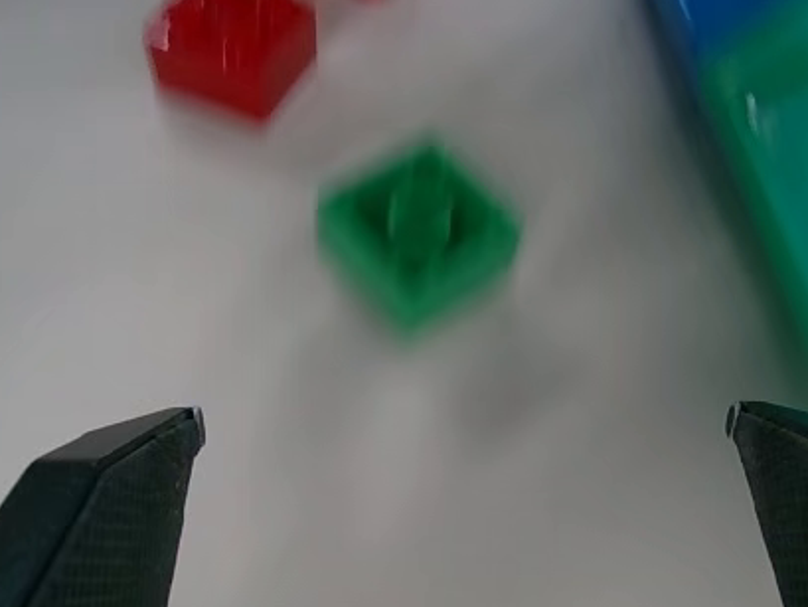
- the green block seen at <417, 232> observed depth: 7.5 inches
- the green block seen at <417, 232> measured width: 1.6 inches
